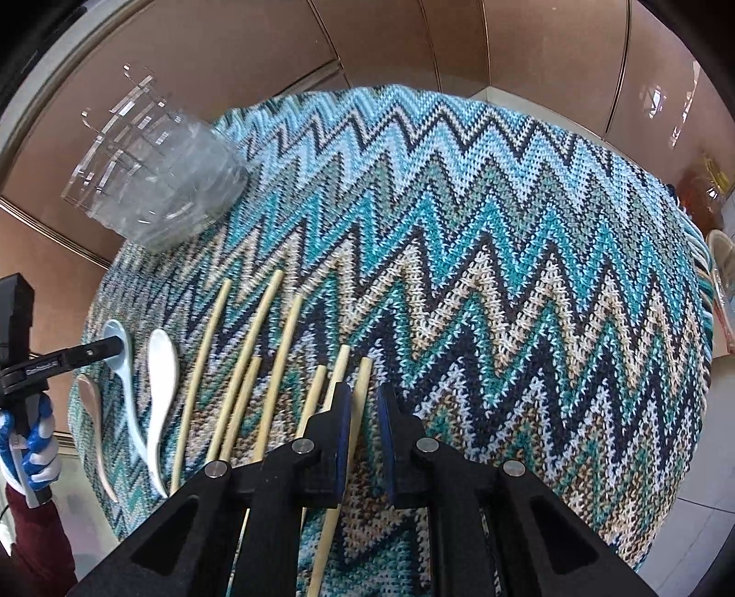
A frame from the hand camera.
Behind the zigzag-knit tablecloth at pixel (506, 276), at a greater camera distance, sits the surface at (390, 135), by 4.8 centimetres.
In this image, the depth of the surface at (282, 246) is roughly 16.8 centimetres.
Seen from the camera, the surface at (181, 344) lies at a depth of 16.6 centimetres.
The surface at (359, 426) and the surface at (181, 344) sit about 13.4 centimetres from each other.
